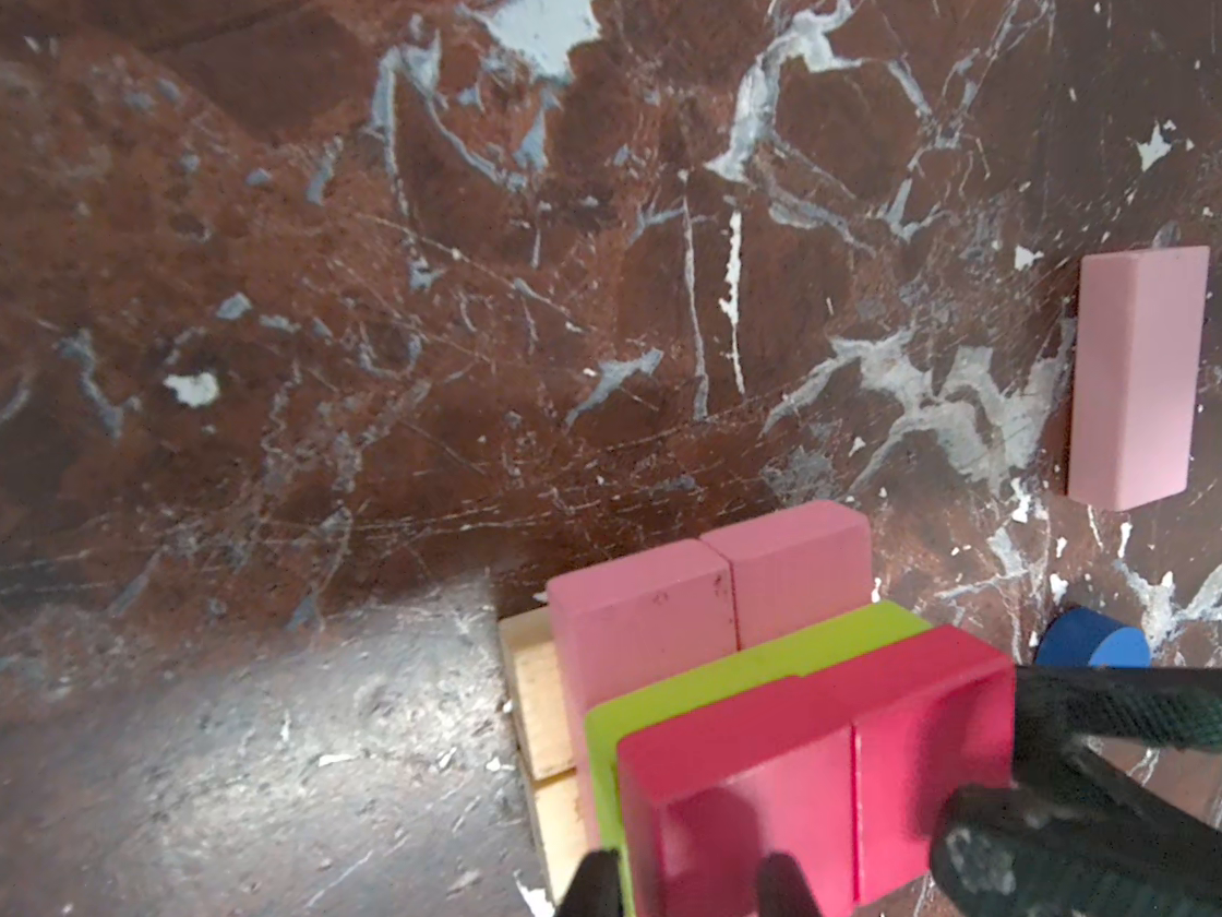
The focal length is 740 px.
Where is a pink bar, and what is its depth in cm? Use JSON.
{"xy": [1145, 288], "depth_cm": 17.7}
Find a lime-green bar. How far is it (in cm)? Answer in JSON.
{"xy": [839, 639], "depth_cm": 12.4}
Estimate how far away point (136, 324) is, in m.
0.11
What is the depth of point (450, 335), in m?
0.12
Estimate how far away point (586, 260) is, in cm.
13.2
